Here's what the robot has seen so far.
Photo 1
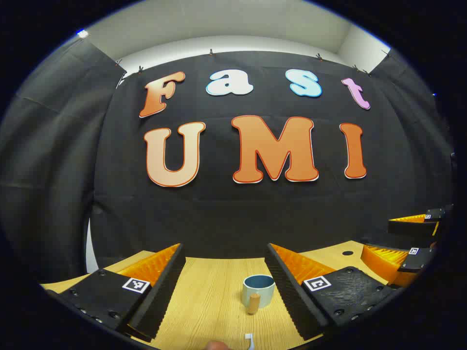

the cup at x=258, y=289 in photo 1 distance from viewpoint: 10.5 inches
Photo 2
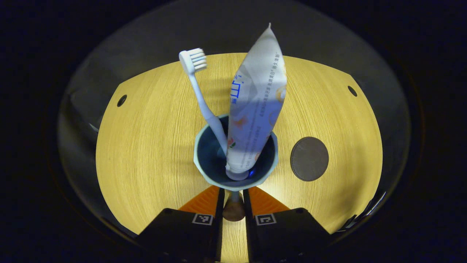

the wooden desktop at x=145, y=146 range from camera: 9.1 inches
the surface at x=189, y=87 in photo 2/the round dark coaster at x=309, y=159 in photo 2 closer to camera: The round dark coaster at x=309, y=159 in photo 2
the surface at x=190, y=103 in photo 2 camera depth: 10.3 inches
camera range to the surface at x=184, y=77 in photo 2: 11.5 inches
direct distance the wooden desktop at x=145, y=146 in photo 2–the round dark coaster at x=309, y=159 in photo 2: 15.1 inches
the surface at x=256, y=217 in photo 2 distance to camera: 2.5 inches
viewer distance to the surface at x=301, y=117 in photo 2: 9.4 inches
